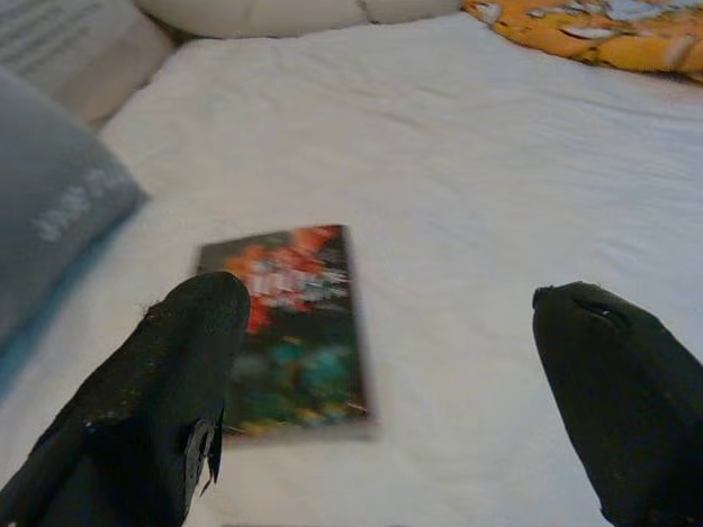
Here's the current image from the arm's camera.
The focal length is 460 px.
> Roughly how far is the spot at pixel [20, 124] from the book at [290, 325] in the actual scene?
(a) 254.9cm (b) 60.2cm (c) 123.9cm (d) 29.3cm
(d) 29.3cm
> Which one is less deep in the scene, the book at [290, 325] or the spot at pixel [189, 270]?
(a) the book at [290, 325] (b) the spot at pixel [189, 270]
(a) the book at [290, 325]
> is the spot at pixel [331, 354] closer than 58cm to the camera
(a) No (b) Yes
(b) Yes
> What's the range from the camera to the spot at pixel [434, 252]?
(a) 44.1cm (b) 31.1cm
(a) 44.1cm
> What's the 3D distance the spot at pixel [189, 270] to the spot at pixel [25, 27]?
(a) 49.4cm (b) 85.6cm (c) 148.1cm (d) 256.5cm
(a) 49.4cm
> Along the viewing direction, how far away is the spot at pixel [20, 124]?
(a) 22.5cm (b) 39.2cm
(b) 39.2cm
